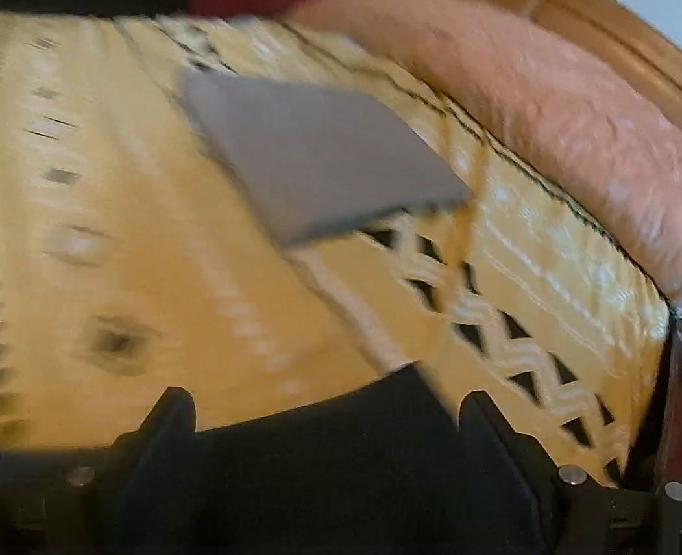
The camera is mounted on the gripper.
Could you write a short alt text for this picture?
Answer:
A slightly blurry view past two dark gripper fingers shows a flat grey cloth lying on a yellow patterned cover.
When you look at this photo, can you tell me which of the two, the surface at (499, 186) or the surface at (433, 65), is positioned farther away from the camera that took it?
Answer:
surface at (433, 65)
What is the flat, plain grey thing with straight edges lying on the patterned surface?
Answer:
It looks like a piece of grey fabric, perhaps a folded cloth.
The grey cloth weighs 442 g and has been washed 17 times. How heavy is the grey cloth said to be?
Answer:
The grey cloth is said to weigh 442 g.
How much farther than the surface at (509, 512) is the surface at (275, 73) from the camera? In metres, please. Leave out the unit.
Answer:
0.562
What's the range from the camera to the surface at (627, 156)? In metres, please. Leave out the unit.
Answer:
0.539
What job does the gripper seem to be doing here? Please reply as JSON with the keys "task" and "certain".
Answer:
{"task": "handling or folding cloth items on a fabric-covered surface", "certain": false}
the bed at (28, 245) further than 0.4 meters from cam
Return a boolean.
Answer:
False
